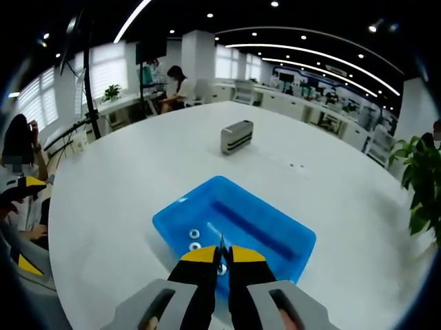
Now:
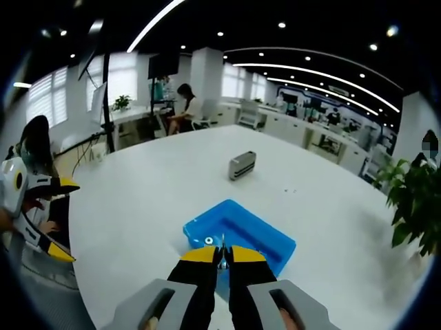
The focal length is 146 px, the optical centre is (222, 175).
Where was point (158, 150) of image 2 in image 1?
[143, 131]
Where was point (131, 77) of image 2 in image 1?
[121, 66]
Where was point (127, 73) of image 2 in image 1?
[116, 64]
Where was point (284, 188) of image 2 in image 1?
[289, 162]
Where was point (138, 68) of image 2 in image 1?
[126, 57]
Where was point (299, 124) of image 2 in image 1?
[297, 101]
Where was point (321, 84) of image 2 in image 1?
[318, 63]
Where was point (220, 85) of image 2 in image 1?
[213, 67]
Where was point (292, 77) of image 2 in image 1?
[288, 57]
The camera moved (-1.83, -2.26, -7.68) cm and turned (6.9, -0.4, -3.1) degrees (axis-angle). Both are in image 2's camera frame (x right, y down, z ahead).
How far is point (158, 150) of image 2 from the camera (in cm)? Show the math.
In image 1: (143, 131)
Lens distortion: too large to triangulate
Depth by eye ~ 59.9 cm
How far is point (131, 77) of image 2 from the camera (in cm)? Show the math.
In image 1: (121, 66)
Lens distortion: too large to triangulate
Depth by eye ~ 277.1 cm
